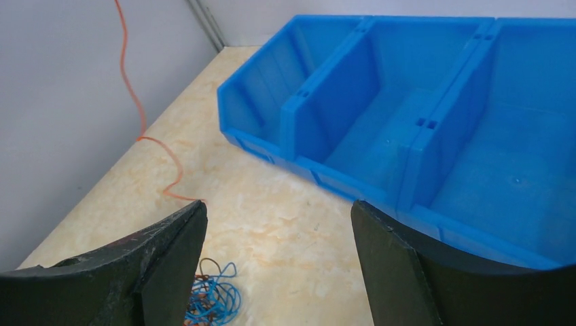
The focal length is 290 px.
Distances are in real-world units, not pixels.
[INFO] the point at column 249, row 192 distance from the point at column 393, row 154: 21.4cm
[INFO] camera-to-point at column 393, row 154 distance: 39.2cm
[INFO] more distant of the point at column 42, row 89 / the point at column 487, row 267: the point at column 42, row 89
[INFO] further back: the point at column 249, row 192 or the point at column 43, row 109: the point at column 43, row 109
